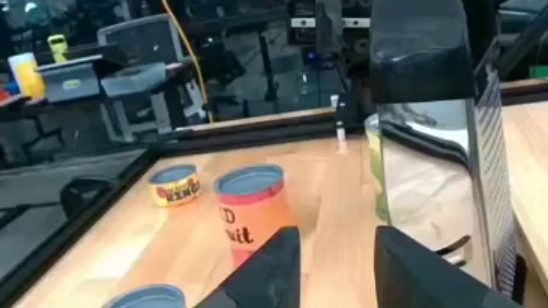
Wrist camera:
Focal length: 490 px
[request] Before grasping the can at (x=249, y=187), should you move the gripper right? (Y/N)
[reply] N
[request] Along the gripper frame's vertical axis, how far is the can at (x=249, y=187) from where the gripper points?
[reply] down: 11.7 centimeters
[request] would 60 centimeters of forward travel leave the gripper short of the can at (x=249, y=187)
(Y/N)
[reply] N
